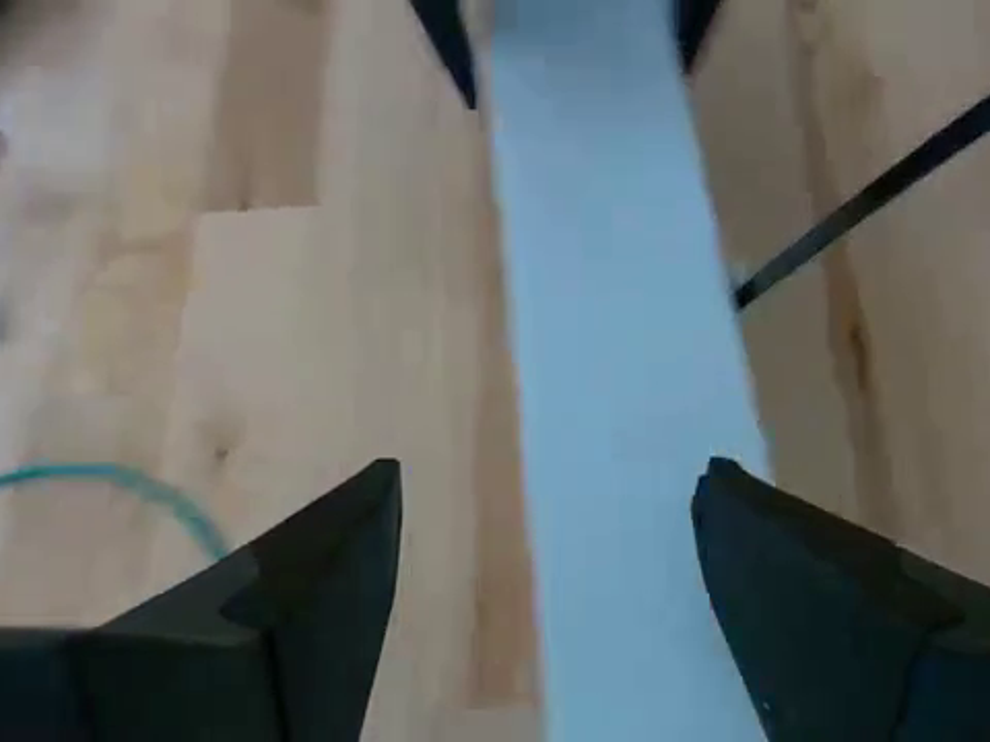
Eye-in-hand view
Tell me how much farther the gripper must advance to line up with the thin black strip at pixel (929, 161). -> ~5.2 inches.
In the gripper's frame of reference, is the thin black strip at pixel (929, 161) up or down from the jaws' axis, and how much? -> 1.9 inches up.
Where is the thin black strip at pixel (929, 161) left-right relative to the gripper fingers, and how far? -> 5.4 inches right.
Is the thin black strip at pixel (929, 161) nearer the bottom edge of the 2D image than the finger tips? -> No.
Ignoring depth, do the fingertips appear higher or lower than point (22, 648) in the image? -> Higher.
